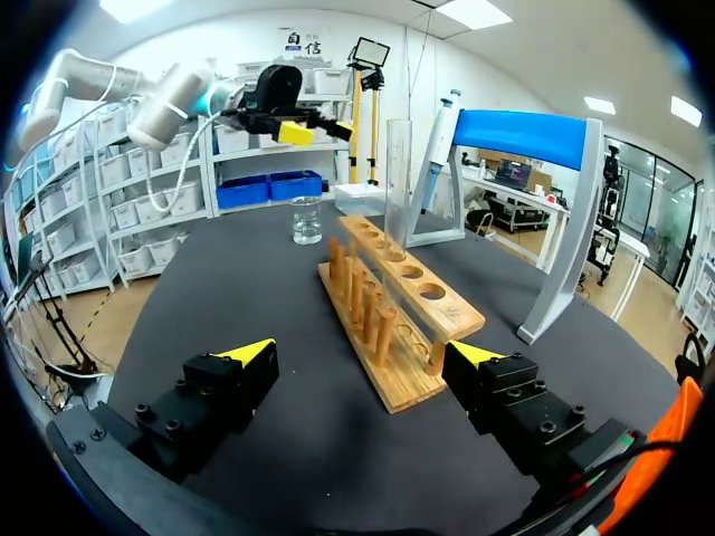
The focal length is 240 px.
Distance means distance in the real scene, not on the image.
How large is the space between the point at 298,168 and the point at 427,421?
2.40 meters

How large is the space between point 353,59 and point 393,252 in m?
1.77

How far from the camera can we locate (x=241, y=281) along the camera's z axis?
0.33 m

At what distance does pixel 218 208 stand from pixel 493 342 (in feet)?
6.26

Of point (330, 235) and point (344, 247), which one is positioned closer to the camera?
point (344, 247)

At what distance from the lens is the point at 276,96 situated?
0.863ft

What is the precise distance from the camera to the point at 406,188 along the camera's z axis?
0.19m

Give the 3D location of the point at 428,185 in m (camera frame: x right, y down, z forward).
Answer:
(0.111, -0.125, 0.371)

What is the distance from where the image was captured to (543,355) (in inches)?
7.65

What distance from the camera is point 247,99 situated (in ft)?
0.88

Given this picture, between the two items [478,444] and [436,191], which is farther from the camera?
[436,191]

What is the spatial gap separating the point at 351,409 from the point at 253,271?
274 millimetres

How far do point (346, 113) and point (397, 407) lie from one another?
228.4cm

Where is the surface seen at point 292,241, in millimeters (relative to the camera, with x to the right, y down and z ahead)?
(-142, -38, 465)

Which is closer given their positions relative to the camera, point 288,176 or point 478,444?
point 478,444

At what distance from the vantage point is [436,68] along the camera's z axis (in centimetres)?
212.0

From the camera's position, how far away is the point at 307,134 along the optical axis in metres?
0.24

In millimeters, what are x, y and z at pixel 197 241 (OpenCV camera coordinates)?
(-396, -45, 465)

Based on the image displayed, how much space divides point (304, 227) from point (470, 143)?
329 millimetres

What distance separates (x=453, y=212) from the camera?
273.4 cm

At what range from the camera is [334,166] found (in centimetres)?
230.3

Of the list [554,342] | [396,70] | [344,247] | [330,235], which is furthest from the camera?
[396,70]

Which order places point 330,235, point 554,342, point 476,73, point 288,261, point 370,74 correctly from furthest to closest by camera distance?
1. point 476,73
2. point 370,74
3. point 330,235
4. point 288,261
5. point 554,342
